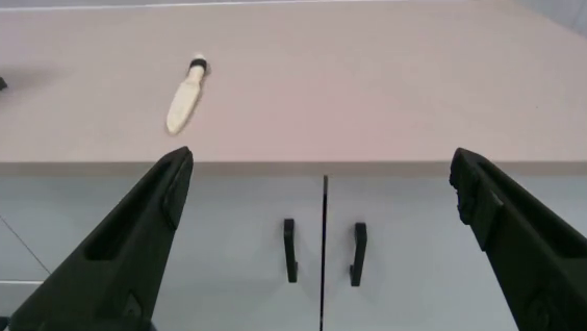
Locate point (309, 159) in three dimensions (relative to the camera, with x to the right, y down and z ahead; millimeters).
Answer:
(14, -5, 305)

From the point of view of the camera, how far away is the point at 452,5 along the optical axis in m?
0.600

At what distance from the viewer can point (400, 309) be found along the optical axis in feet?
1.523

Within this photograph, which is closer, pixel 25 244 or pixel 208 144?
pixel 208 144

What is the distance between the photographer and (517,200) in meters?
0.095

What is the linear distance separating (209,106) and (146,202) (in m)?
0.283

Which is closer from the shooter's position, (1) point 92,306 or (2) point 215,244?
(1) point 92,306

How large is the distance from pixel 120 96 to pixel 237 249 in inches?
8.80

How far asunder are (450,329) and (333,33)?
46.7 cm

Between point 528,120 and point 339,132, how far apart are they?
0.190m

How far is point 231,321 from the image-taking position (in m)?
0.533

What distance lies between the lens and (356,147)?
12.32 inches

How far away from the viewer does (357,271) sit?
374 mm

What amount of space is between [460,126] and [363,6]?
0.368 m

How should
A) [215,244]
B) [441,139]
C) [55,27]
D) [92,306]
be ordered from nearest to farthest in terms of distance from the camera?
1. [92,306]
2. [441,139]
3. [215,244]
4. [55,27]

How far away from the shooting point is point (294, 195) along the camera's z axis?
0.344 metres

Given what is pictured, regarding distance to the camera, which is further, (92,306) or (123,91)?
(123,91)

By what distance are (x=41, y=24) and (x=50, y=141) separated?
0.382 meters

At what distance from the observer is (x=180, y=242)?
41.6 cm

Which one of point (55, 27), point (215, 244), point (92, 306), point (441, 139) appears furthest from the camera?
point (55, 27)

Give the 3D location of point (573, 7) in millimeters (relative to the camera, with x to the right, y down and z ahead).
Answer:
(628, -354, 742)

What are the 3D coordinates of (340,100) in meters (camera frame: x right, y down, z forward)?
(0.051, -0.070, 0.366)

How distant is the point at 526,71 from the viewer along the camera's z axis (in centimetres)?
40.7
